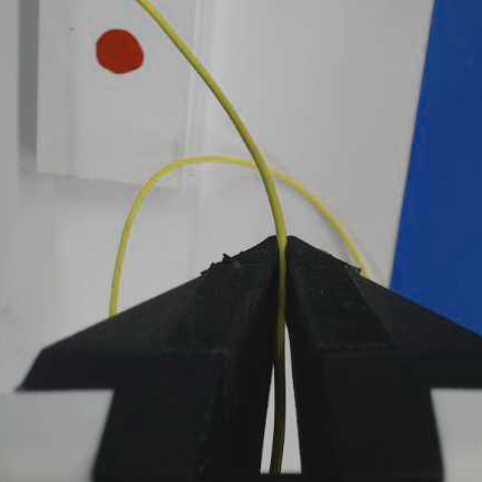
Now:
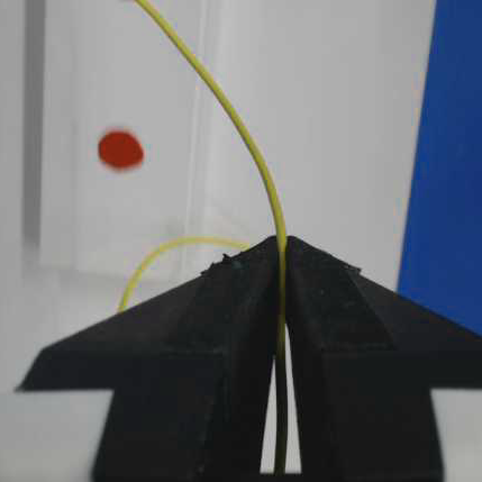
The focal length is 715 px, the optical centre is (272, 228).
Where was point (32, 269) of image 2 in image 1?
[29, 178]
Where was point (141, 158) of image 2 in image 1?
[141, 62]
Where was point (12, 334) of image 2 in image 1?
[10, 245]
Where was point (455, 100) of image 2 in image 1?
[466, 8]
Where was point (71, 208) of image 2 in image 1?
[69, 112]
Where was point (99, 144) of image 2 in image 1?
[97, 43]
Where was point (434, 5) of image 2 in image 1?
out of view
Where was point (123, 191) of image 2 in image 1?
[122, 95]
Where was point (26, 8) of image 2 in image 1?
out of view
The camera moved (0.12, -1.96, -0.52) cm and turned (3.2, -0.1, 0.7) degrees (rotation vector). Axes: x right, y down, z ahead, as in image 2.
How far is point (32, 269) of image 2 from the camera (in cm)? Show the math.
Match in image 1: (29, 178)
Lens distortion: small
With the camera's turn undone = (29, 178) rotated by (-3.2, 0.1, -0.7) degrees = (31, 221)
Shift in y = 221 - 269 = -48 px
Pixels from centre = 221 - 228 = -7 px
Depth = (focal length · move down - pixels from centre · move ahead) / shift = (715 · (-1.96) - (-7) · (-0.52)) / (-48) = (-1401.4 - 3.64) / (-48) = -1405.04 / (-48) = 29.3 cm
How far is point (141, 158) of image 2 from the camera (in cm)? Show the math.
Match in image 1: (141, 62)
Lens distortion: small
With the camera's turn undone = (141, 62) rotated by (-3.2, 0.1, -0.7) degrees = (142, 105)
Shift in y = 105 - 158 = -53 px
Pixels from centre = 105 - 228 = -123 px
Depth = (focal length · move down - pixels from centre · move ahead) / shift = (715 · (-1.96) - (-123) · (-0.52)) / (-53) = (-1401.4 - 63.96) / (-53) = -1465.36 / (-53) = 27.6 cm
